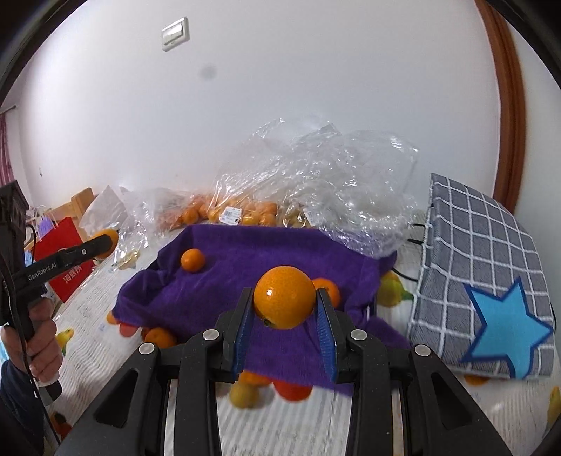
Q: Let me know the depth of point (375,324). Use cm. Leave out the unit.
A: 17.7
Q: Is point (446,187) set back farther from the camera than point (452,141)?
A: no
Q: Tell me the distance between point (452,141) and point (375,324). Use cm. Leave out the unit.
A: 43.8
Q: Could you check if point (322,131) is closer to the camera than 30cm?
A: no
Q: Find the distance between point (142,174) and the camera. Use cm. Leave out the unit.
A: 58.6
